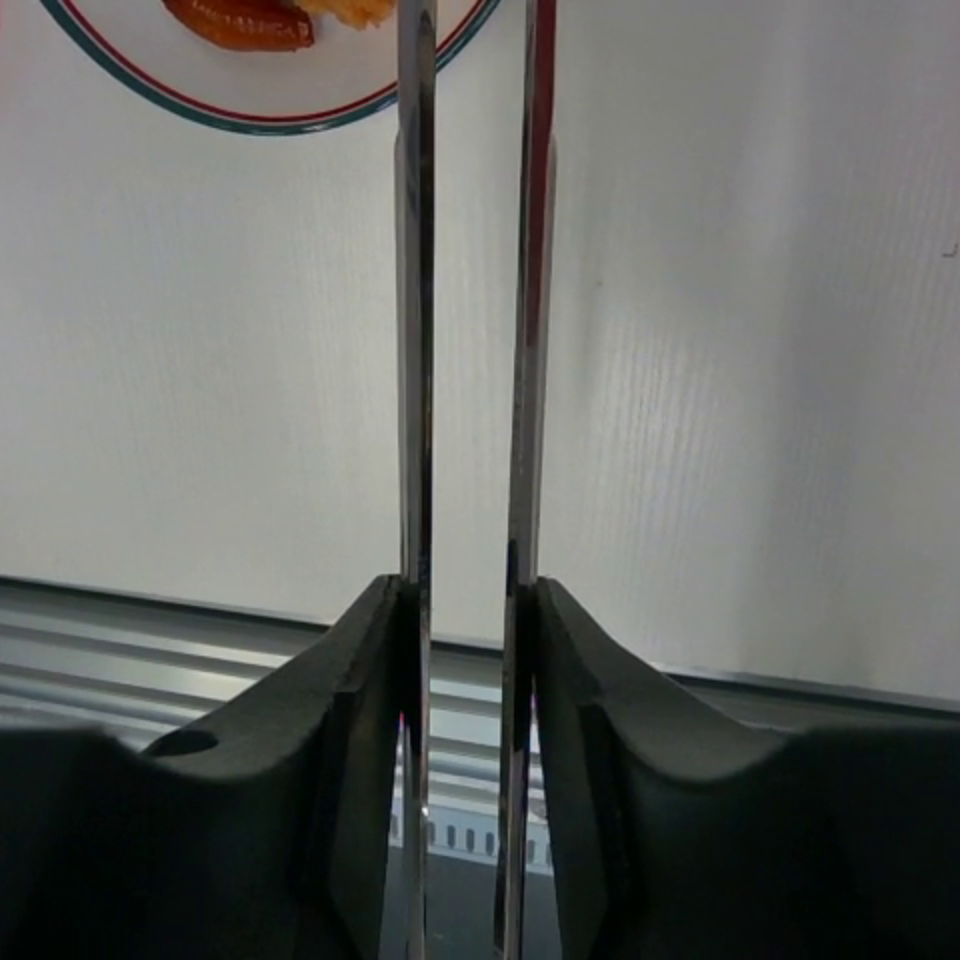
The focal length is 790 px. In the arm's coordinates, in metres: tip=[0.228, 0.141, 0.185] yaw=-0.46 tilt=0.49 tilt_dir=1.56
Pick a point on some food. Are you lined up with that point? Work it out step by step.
Food: at (235, 29)
Going straight down, the gripper lands at: (575, 354)
Gap right in the picture ≈ -0.114 m
Gap up in the picture ≈ 0.112 m
Picture right, in the arm's axes = (cos(yaw), sin(yaw)) = (cos(-0.46), sin(-0.46)) = (0.896, -0.444)
Picture up, in the arm's axes = (-sin(yaw), cos(yaw)) = (0.444, 0.896)
Move = gap right × picture right + gap up × picture up = -0.114 × (0.896, -0.444) + 0.112 × (0.444, 0.896) = (-0.052, 0.151) m
New position = tip + move = (0.228, 0.141) + (-0.052, 0.151) = (0.176, 0.292) m
Distance to move = √((-0.052)² + 0.151²) = 0.160 m
Lined up (within 0.02 m)? 0.160 ≥ 0.02, so no
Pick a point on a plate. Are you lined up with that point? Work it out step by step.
Plate: at (271, 95)
Going straight down, the gripper lands at: (575, 354)
Gap right in the picture ≈ -0.106 m
Gap up in the picture ≈ 0.093 m
Picture right, in the arm's axes = (cos(yaw), sin(yaw)) = (cos(-0.46), sin(-0.46)) = (0.896, -0.444)
Picture up, in the arm's axes = (-sin(yaw), cos(yaw)) = (0.444, 0.896)
Move = gap right × picture right + gap up × picture up = -0.106 × (0.896, -0.444) + 0.093 × (0.444, 0.896) = (-0.054, 0.130) m
New position = tip + move = (0.228, 0.141) + (-0.054, 0.130) = (0.174, 0.271) m
Distance to move = √((-0.054)² + 0.130²) = 0.141 m
Lined up (within 0.02 m)? 0.141 ≥ 0.02, so no
